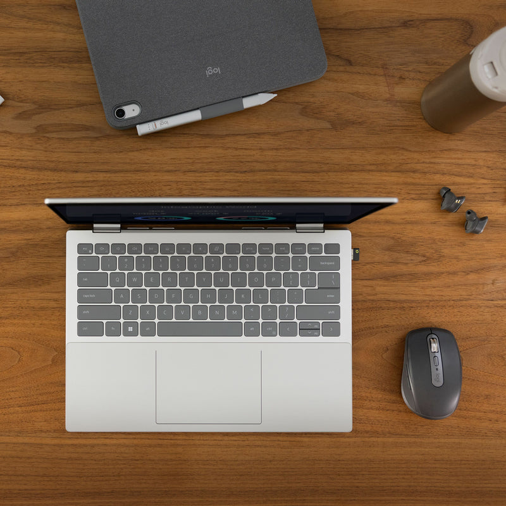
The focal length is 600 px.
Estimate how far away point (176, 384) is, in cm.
66.3
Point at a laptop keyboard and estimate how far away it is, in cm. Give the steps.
Position in the image: (208, 290)
Edge pixels: (77, 290), (339, 290)
Size in the image = 339 - 77 = 262 px
Actual size ≈ 28.8 cm
Distance from the camera = focal length · actual size / size in the image = 600 · 28.8 / 262 = 66.0 cm
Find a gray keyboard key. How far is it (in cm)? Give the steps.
Position in the image: (200, 329)
Edge pixels: (158, 329), (241, 329)
Size in the image = 241 - 158 = 83 px
Actual size ≈ 9.2 cm
Distance from the camera = focal length · actual size / size in the image = 600 · 9.2 / 83 = 66.5 cm
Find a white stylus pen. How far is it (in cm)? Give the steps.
Position in the image: (205, 113)
Edge pixels: (137, 131), (276, 95)
Size in the image = √((276 - 137)² + (131 - 95)²) = 144 px
Actual size ≈ 15.6 cm
Distance from the camera = focal length · actual size / size in the image = 600 · 15.6 / 144 = 65.0 cm
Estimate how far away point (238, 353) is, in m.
0.663
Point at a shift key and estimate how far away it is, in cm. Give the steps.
Position in the image: (98, 312)
Edge pixels: (77, 312), (121, 312)
Size in the image = 121 - 77 = 44 px
Actual size ≈ 4.8 cm
Distance from the camera = focal length · actual size / size in the image = 600 · 4.8 / 44 = 65.5 cm
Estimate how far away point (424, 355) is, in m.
0.656
